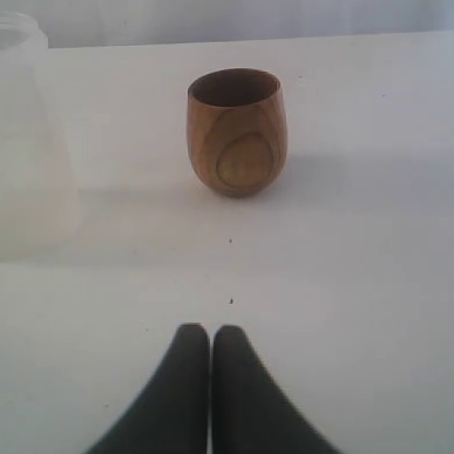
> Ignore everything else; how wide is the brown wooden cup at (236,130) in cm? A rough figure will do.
The brown wooden cup at (236,130): about 8 cm.
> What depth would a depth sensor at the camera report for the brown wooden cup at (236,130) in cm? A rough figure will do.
42 cm, roughly.
